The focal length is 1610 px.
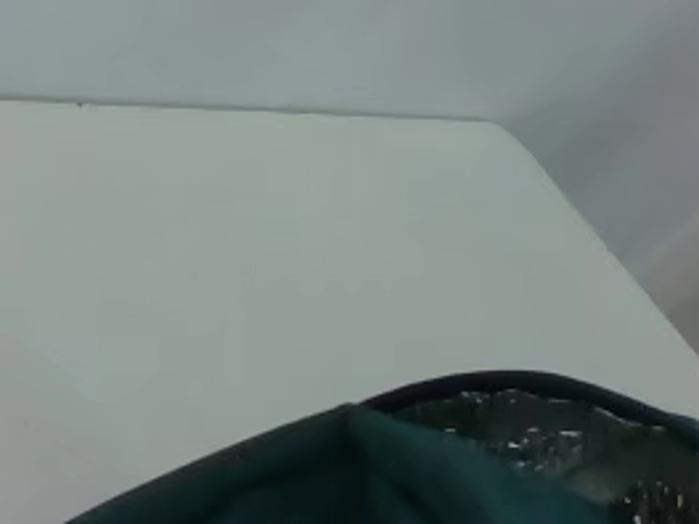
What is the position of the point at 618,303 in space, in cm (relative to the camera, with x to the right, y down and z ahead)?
(14.2, 2.2, 86.4)

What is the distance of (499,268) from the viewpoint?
78.9 cm

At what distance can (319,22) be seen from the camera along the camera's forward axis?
26.64 inches

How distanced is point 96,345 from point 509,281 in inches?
12.39

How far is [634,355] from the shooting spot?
2.731 ft

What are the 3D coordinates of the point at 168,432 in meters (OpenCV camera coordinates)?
(-0.058, 0.055, 0.510)

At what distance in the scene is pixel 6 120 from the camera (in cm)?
56.5

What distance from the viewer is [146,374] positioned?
1.721 feet

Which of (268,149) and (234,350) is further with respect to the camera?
(268,149)

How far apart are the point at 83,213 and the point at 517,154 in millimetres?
400

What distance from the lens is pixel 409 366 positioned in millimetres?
657

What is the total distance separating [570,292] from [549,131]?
0.191 meters

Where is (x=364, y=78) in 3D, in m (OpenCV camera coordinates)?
(0.007, -0.086, 0.755)

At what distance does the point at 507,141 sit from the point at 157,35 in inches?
13.80

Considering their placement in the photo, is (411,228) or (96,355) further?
(411,228)

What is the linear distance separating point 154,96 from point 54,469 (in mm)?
221

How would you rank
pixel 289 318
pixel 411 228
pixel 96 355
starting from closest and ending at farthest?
pixel 96 355
pixel 289 318
pixel 411 228

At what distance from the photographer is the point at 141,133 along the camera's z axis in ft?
2.067

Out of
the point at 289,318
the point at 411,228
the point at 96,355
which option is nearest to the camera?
the point at 96,355

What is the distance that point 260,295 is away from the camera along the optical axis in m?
0.613

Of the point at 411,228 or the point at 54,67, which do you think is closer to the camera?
the point at 54,67

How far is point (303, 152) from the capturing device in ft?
2.374

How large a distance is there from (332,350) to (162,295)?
0.279 feet
